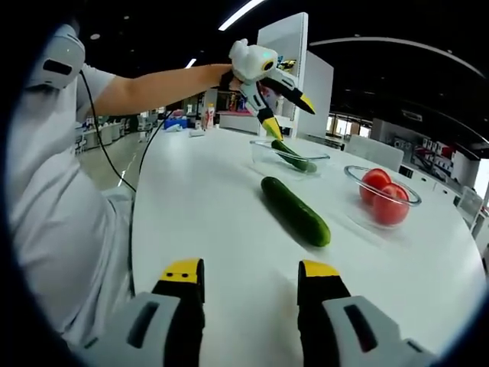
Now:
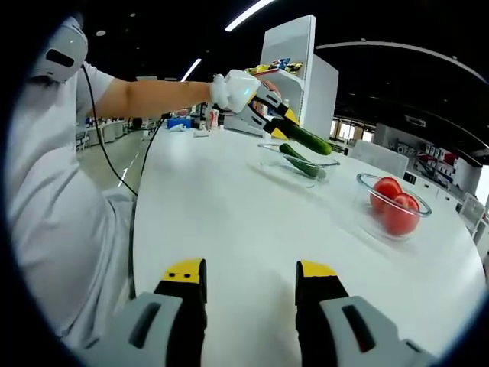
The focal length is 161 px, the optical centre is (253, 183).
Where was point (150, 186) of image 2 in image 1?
[148, 184]
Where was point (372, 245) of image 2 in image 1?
[361, 235]
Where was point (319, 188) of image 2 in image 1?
[309, 182]
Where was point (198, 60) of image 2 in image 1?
[192, 60]
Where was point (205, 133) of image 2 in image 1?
[201, 132]
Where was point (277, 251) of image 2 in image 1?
[266, 240]
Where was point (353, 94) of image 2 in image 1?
[349, 90]
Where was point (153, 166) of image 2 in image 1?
[151, 166]
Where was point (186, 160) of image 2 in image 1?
[182, 159]
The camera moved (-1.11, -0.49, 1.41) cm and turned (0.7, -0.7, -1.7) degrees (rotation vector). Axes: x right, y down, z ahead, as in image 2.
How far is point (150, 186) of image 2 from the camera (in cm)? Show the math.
Match in image 1: (148, 184)
Lens distortion: too large to triangulate
Depth ≈ 24.9 cm
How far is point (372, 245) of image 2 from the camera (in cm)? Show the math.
Match in image 1: (361, 235)
Lens distortion: too large to triangulate
Depth ≈ 16.6 cm
